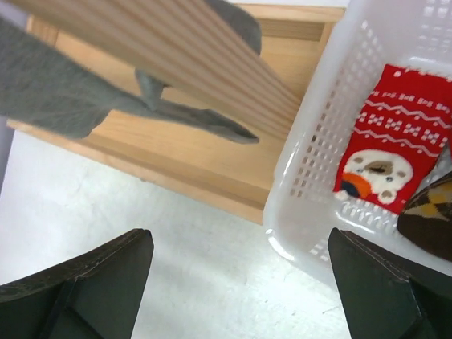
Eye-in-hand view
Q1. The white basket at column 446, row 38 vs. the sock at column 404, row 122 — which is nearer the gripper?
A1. The sock

